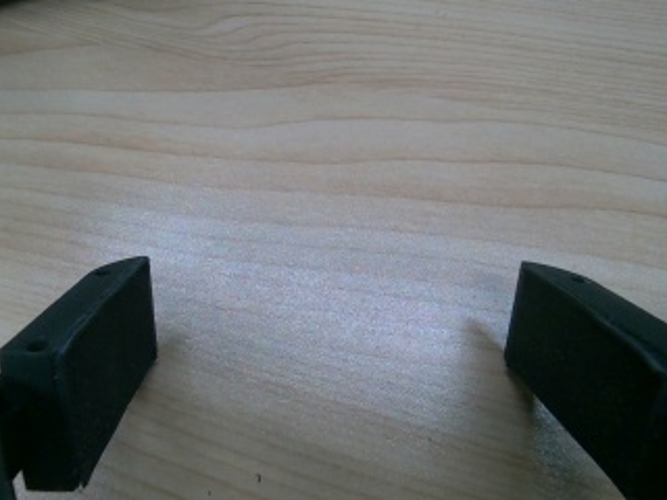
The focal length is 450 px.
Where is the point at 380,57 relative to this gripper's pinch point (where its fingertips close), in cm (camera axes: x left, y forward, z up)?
(-1.5, 1.2, 5.9)

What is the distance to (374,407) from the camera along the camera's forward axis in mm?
79

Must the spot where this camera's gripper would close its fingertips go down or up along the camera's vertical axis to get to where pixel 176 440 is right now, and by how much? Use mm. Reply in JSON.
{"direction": "down", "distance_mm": 25}

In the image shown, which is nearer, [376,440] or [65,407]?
[65,407]

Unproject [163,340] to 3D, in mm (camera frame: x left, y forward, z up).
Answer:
(31, 81, -17)

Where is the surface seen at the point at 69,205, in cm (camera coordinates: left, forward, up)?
(5.8, 9.4, 1.0)

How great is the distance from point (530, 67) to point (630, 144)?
0.03 metres

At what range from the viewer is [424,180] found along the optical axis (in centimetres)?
10.5

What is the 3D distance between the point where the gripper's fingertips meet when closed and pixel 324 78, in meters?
0.05

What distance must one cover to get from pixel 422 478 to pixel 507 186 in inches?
2.56

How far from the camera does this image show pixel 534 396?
8.2 centimetres

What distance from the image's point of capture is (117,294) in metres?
0.06

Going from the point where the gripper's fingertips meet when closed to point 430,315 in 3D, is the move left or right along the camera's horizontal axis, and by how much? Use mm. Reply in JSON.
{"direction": "right", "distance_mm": 21}

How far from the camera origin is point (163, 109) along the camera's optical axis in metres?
0.11

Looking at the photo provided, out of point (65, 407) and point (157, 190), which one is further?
point (157, 190)

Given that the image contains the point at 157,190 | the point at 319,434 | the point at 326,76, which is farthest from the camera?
the point at 326,76

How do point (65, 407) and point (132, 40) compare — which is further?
point (132, 40)

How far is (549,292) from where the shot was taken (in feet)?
0.24

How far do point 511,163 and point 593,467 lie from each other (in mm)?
64

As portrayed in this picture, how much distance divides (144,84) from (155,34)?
0.02m

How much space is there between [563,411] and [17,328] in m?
0.09

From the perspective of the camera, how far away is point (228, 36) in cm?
12.5

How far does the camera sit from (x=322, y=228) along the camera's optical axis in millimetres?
96

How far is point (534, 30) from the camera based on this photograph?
13.6cm

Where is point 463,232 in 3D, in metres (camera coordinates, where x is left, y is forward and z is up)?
(-0.027, 0.099, 0.004)

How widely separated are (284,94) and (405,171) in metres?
0.04

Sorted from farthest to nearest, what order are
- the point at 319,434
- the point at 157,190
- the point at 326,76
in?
the point at 326,76
the point at 157,190
the point at 319,434
